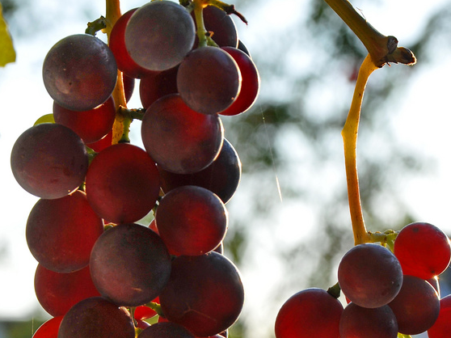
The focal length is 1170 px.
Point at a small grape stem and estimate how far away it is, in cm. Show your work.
Location: (351, 153)
Endpoints: (353, 242), (368, 55)
Size in pixels = √((368 − 353)² + (242 − 55)²) = 188 px
Actual size ≈ 4.0 cm
Distance from the camera = focal length × actual size / size in pixels = 1170 × 4.0 / 188 = 24.9 cm
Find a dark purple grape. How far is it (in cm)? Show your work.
Location: (203, 294)
Endpoints: (200, 337), (205, 254)
Size in pixels = √((205 − 200)² + (337 − 254)²) = 83 px
Actual size ≈ 1.7 cm
Distance from the camera = focal length × actual size / size in pixels = 1170 × 1.7 / 83 = 24.0 cm
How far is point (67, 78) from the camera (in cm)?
23.0
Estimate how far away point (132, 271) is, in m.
0.23
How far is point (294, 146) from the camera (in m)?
0.62
